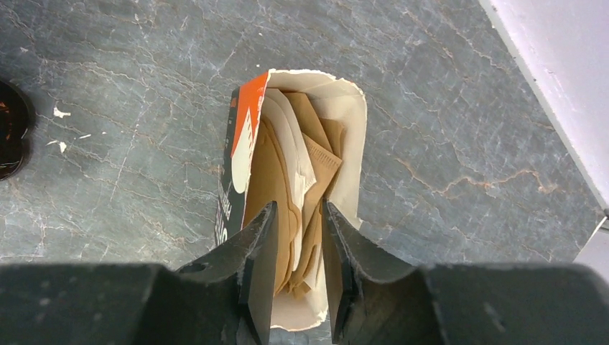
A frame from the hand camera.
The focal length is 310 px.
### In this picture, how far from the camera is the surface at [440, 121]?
Close to 33.8 cm.

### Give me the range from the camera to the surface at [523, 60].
About 35.8 cm.

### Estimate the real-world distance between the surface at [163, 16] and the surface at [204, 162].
They're about 11.9 cm apart.

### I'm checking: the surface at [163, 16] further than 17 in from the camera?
No

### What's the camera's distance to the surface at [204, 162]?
26.9 cm or so.

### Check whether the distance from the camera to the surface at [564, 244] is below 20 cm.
No

